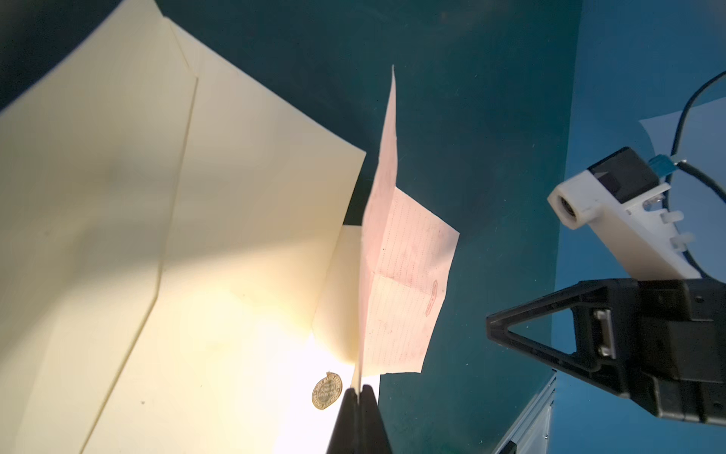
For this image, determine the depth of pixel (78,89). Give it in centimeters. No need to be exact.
Its depth is about 10 cm.
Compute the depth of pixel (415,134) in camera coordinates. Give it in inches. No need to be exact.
8 in or so.
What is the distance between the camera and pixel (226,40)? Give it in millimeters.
About 123 mm.
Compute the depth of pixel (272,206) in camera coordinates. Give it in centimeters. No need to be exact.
14 cm.
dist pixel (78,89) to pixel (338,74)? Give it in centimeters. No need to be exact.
I'd say 12 cm.
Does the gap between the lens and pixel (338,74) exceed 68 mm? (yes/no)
Yes.
